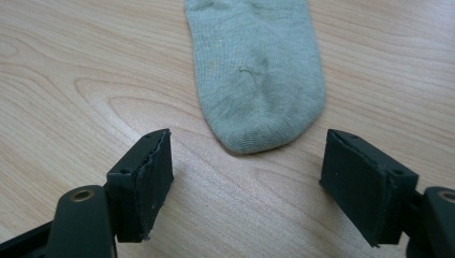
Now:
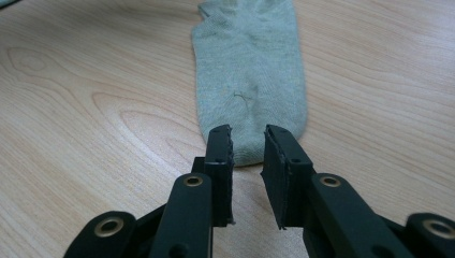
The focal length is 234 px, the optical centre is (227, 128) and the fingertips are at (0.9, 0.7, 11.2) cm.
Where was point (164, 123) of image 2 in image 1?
[161, 108]
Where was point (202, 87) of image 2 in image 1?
[201, 65]
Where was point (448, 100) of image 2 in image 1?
out of view
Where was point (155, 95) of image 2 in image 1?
[148, 77]
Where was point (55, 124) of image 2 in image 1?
[33, 117]
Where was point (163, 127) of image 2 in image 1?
[160, 113]
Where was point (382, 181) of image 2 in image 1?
[419, 160]
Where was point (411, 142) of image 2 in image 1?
[448, 114]
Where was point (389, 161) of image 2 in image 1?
[424, 137]
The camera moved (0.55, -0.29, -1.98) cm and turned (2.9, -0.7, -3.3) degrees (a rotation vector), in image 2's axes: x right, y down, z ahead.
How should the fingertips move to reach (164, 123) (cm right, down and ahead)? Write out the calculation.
Match in image 1: (161, 108)
Lens distortion: small
Corrected for the turn = (161, 108) rotated by (-2.9, 0.7, 3.3) degrees = (165, 116)
Parallax in y = 116 - 123 = -7 px, too small to triangulate
Depth by eye ≈ 14.7 cm
Right of the camera = (x - centre x) * depth / focal length = (164 - 227) * 14.7 / 234 = -4.0 cm
Down from the camera = (y - centre y) * depth / focal length = (123 - 128) * 14.7 / 234 = -0.3 cm
From the fingertips = (right, down, depth) - fingertips = (-4.0, -0.3, 14.7) - (0.9, 0.7, 11.2) = (-4.9, -1.0, 3.5) cm
Between the fingers? no
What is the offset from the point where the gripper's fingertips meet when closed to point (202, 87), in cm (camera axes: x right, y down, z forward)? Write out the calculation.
Match in image 1: (201, 65)
Lens distortion: small
Corrected for the turn = (201, 65) rotated by (-2.9, 0.7, 3.3) degrees = (207, 76)
Parallax in y = 76 - 87 = -11 px
Pixels from centre = 76 - 128 = -52 px
Depth = (focal length * move down - pixels from centre * move ahead) / parallax = (234 * (-0.29) - (-52) * (-1.98)) / (-11) = (-67.86 - 102.96) / (-11) = -170.82 / (-11) = 15.5 cm
Right of the camera = (x - centre x) * depth / focal length = (202 - 227) * 15.5 / 234 = -1.7 cm
Down from the camera = (y - centre y) * depth / focal length = (87 - 128) * 15.5 / 234 = -2.7 cm
From the fingertips = (right, down, depth) - fingertips = (-1.7, -2.7, 15.5) - (0.9, 0.7, 11.2) = (-2.6, -3.4, 4.3) cm
Between the fingers? no
